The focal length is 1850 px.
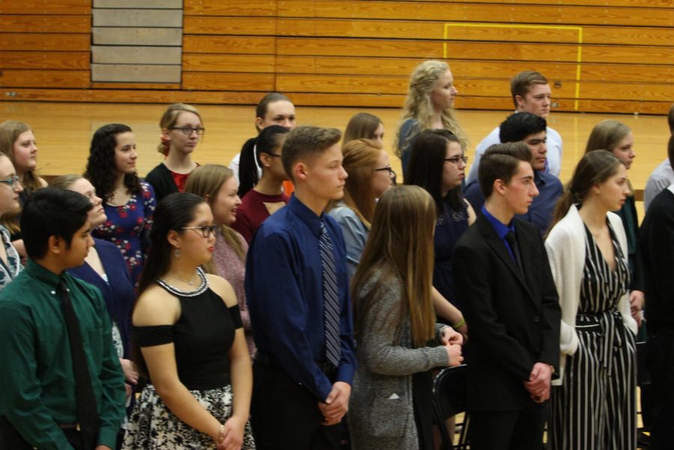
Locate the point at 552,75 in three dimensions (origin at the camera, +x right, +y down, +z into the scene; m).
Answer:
(3.01, -2.09, 25.92)

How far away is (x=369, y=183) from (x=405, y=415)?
1179 mm

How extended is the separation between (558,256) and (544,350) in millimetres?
509

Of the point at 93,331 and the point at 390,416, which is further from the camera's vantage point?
the point at 390,416

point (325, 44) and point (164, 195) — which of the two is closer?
point (164, 195)

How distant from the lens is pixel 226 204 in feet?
21.5

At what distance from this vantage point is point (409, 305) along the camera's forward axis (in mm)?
5996

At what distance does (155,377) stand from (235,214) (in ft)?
6.83

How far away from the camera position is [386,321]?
597cm

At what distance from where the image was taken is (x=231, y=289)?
545 centimetres

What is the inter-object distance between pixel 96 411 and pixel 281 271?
2.70 ft

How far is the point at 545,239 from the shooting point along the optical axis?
6.95 metres

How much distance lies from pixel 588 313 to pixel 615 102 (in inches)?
768

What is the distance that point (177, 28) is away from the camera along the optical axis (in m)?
25.7

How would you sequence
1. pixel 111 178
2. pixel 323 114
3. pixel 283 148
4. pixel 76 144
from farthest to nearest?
pixel 323 114 > pixel 76 144 > pixel 111 178 > pixel 283 148

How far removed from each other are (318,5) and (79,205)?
21.0 meters

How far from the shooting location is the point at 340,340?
5.70 metres

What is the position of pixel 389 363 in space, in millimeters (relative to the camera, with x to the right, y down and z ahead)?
(168, 439, 5891)

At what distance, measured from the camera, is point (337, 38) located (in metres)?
25.8

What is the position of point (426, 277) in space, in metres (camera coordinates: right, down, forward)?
(0.29, 0.17, 6.01)

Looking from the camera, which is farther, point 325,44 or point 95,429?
point 325,44

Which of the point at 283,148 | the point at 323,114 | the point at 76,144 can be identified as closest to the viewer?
the point at 283,148

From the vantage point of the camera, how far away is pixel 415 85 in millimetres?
10312
